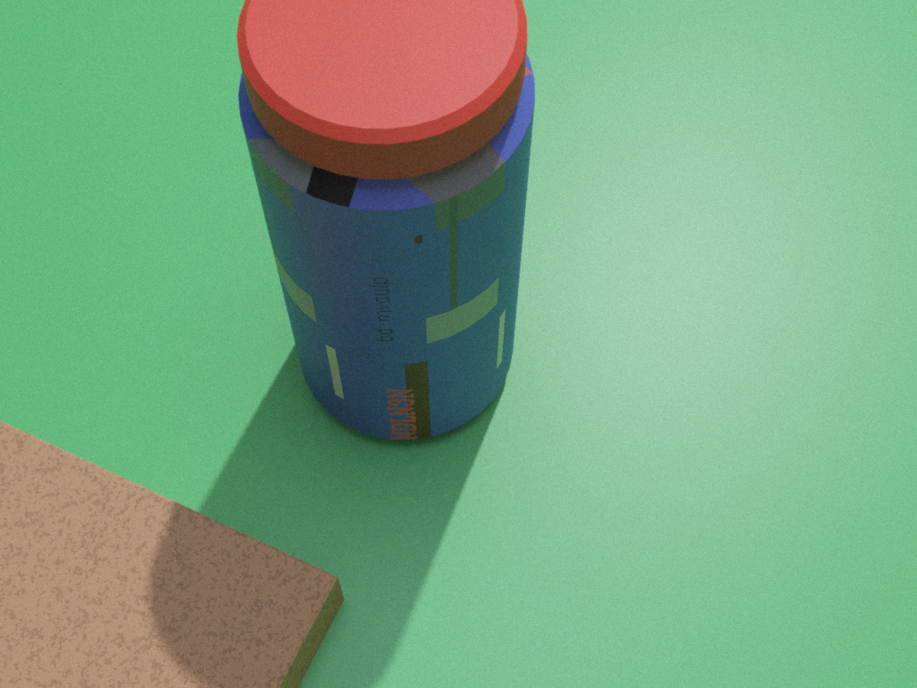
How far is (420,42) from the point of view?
23.7 cm

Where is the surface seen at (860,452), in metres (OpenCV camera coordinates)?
(0.114, 0.031, 0.346)

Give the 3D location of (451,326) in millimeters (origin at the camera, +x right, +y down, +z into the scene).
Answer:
(-2, -4, 290)

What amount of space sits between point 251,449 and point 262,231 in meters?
0.07

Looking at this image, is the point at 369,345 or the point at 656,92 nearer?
the point at 369,345

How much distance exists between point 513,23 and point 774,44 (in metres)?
0.21

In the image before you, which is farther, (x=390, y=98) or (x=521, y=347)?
(x=521, y=347)

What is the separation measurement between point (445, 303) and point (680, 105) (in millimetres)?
163

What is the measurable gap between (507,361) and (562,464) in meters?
0.03

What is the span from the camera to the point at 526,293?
14.59 inches

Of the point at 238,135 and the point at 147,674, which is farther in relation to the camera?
the point at 238,135

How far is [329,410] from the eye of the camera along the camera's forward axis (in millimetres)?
343

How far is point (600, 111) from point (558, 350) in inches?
3.57

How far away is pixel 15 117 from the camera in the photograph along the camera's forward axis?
1.319 feet

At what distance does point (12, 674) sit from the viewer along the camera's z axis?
0.29 m

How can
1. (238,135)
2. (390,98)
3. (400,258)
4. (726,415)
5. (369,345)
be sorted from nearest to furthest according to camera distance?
(390,98)
(400,258)
(369,345)
(726,415)
(238,135)

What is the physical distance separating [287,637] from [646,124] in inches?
8.04

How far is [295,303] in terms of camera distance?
0.30 metres

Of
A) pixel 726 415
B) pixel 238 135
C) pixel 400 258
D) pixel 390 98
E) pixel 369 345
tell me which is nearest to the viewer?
pixel 390 98

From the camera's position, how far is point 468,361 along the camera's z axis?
0.31 m

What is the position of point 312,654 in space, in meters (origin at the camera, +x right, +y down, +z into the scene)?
(-0.037, 0.080, 0.315)

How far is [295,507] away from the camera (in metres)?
0.34

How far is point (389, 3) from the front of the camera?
0.24 m
